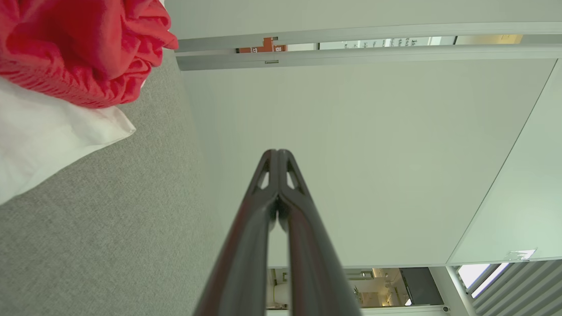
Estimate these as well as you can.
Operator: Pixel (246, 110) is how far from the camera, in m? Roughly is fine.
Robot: I'd say 0.70m.
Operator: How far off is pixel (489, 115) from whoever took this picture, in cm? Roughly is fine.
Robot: Pixel (489, 115) sits about 68cm away.
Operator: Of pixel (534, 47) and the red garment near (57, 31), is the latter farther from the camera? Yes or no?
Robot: No
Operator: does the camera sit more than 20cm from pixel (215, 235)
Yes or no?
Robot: Yes
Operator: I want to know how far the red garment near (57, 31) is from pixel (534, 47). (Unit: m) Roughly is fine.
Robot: About 0.89m, straight-line.
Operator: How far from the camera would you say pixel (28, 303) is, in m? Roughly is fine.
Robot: About 0.13m.
